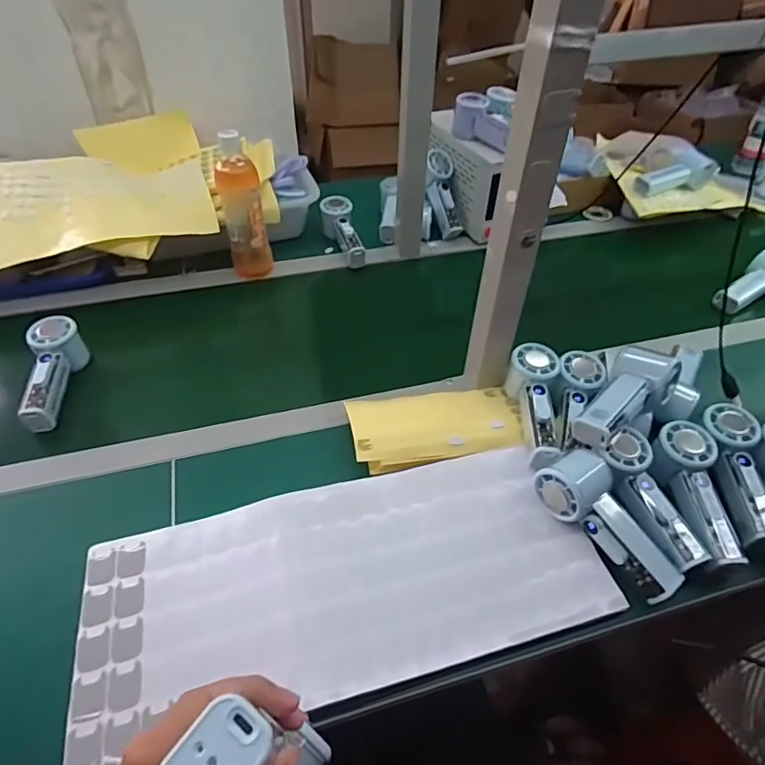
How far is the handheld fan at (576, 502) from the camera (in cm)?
50.3
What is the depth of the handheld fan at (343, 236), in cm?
90.3
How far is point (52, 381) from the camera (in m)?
0.603
